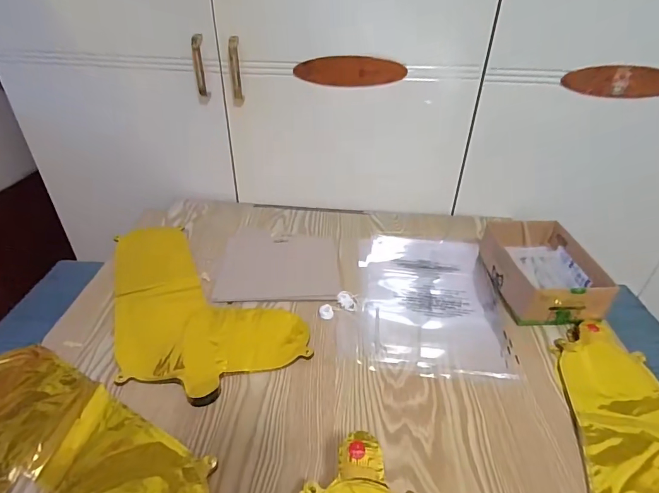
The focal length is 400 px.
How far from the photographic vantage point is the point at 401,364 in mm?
528

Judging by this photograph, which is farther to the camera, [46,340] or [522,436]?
[46,340]

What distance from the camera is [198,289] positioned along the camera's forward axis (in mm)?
638

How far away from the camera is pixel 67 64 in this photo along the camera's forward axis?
3.081 ft

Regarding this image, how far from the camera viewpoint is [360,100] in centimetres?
75.1

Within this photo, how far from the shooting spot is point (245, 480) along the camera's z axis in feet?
1.318

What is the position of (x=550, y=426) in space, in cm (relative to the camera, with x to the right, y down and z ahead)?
(25.5, 20.8, 46.5)

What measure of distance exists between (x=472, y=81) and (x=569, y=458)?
61.0 centimetres

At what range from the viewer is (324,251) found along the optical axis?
730mm

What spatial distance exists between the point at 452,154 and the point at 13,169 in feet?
3.605

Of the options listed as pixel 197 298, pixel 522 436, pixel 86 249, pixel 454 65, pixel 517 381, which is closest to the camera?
pixel 522 436

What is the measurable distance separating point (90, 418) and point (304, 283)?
34.2 centimetres

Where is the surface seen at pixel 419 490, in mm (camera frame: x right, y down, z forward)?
(90, 245, 401)

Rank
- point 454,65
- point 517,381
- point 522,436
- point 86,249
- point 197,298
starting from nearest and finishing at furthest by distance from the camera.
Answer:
point 522,436, point 517,381, point 197,298, point 454,65, point 86,249

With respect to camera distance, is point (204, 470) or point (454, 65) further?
point (454, 65)

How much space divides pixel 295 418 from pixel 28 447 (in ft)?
0.933

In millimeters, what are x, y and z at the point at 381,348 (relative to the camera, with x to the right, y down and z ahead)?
(71, 140, 550)

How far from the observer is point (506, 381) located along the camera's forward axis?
1.690 ft

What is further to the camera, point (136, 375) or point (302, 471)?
point (136, 375)

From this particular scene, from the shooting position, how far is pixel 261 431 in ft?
1.468

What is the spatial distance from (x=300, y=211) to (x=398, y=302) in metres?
0.336

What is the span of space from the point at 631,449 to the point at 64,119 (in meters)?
1.234

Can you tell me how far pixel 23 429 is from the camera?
1.432 feet
